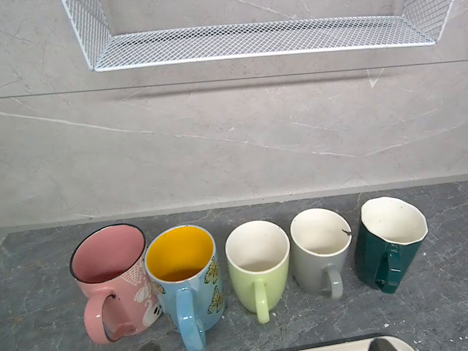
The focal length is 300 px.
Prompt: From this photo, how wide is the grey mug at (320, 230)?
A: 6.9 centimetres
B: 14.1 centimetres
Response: A

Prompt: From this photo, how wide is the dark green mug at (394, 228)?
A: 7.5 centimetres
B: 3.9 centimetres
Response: A

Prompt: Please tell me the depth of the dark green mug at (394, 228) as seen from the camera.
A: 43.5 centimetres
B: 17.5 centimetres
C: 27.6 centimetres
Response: A

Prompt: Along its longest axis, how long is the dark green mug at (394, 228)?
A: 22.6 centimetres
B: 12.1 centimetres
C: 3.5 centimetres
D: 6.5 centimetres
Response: B

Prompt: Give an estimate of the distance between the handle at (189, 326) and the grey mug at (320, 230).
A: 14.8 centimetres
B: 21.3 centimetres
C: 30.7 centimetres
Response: B

